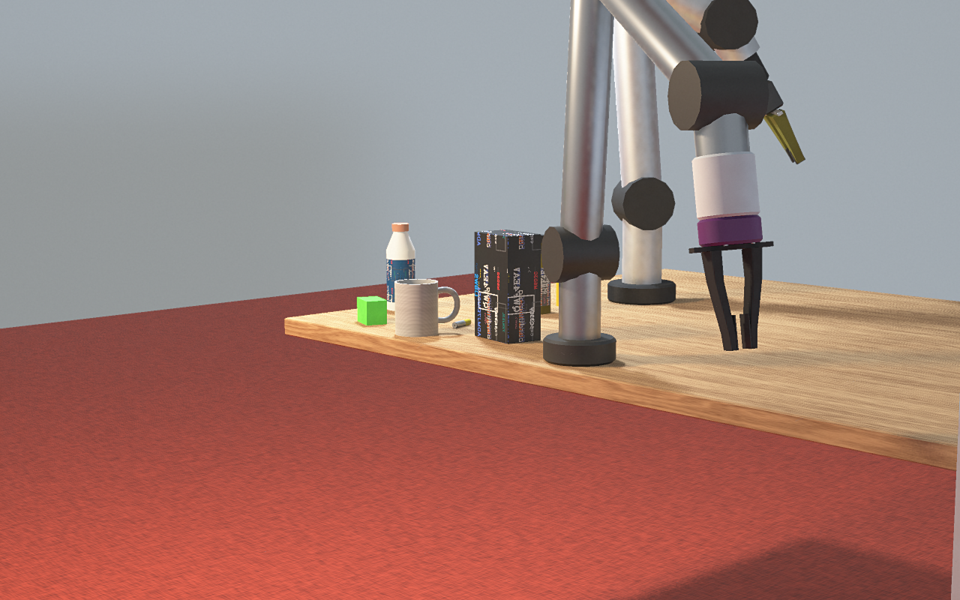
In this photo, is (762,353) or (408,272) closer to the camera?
(762,353)

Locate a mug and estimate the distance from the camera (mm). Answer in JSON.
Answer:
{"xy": [420, 307], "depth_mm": 2330}

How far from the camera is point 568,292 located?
2087 mm

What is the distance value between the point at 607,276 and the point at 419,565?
1445 mm

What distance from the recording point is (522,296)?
7.449 ft

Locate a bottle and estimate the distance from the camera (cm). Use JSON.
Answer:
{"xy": [399, 260], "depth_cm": 260.3}

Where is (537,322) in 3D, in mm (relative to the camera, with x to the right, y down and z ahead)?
(90, 36, 2292)

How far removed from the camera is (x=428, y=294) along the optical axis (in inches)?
91.87

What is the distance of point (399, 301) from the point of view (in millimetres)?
2340

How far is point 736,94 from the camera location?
1658mm

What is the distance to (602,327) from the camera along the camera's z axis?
2.425 meters

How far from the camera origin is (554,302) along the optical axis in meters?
2.712

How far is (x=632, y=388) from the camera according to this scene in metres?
1.955

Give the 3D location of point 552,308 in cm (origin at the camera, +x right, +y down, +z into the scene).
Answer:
(13.1, 1.6, 263.7)

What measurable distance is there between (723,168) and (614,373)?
0.453 metres

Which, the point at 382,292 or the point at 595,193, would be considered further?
the point at 382,292

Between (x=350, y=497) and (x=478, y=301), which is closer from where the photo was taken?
(x=478, y=301)

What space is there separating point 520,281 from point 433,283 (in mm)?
157

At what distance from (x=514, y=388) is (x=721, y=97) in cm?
374.3
